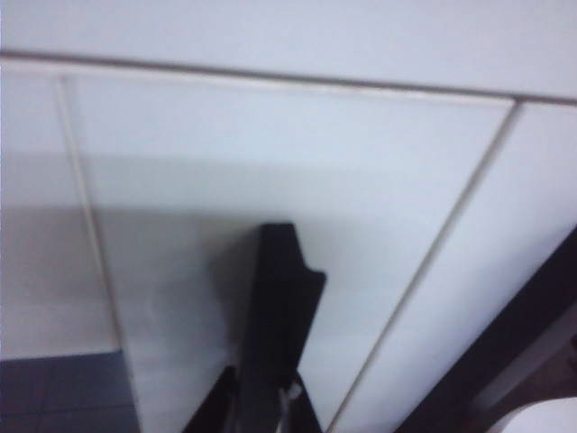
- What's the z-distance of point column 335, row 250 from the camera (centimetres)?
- 8.5 centimetres
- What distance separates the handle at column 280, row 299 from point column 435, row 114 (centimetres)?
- 3.9 centimetres
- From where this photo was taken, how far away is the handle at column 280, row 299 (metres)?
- 0.067 metres
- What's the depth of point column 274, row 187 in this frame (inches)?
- 2.8 inches
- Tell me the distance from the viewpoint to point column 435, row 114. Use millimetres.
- 67 millimetres
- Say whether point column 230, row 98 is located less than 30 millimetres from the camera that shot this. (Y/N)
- N
